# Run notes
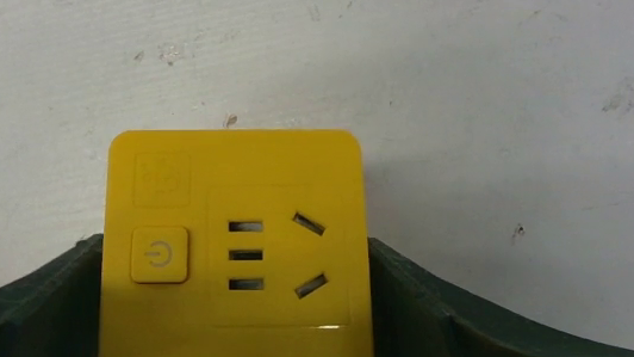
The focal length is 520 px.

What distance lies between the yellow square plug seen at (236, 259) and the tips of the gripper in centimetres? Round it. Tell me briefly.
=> Something like 4 cm.
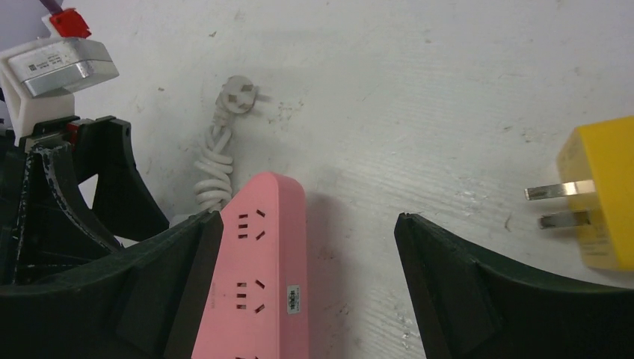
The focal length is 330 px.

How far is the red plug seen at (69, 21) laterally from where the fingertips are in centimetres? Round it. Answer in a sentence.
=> It's 15 cm left.
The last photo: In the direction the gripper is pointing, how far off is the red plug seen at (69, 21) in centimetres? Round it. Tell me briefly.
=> Roughly 12 cm ahead of the tips.
